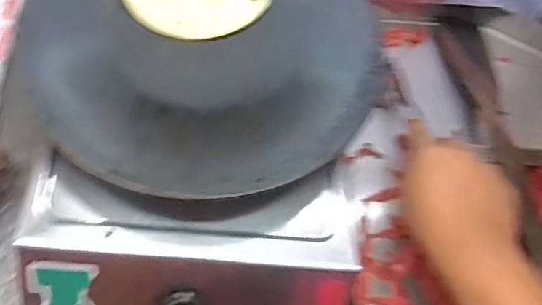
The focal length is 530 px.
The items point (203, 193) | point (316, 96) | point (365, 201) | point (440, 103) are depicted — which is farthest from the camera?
point (440, 103)

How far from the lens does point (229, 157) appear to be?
0.44 m

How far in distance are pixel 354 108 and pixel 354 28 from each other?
0.292 feet

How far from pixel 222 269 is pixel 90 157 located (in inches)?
10.14

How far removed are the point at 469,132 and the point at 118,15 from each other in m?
0.41

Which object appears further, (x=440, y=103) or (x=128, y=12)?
(x=440, y=103)

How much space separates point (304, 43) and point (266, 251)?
0.630ft

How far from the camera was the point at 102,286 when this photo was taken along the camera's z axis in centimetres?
58.1

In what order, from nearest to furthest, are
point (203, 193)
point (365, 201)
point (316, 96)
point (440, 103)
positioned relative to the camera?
1. point (203, 193)
2. point (316, 96)
3. point (365, 201)
4. point (440, 103)

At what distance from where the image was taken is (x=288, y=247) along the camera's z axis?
469 millimetres

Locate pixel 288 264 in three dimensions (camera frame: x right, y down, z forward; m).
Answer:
(0.011, 0.091, 0.459)

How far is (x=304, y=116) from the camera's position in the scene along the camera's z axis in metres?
0.46

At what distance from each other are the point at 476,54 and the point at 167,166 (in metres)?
0.43

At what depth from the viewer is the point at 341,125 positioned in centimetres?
44.9

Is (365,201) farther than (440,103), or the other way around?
(440,103)

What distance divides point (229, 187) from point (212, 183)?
1.4 centimetres

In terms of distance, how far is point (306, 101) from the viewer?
0.47m

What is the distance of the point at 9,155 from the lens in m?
0.55

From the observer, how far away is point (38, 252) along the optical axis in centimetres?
41.2

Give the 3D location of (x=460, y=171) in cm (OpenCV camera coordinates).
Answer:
(14.8, 1.3, 46.4)

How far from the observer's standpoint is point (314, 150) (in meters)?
0.44

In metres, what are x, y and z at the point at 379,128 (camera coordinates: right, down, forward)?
(0.115, -0.029, 0.613)

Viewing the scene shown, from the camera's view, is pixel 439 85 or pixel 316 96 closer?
pixel 316 96
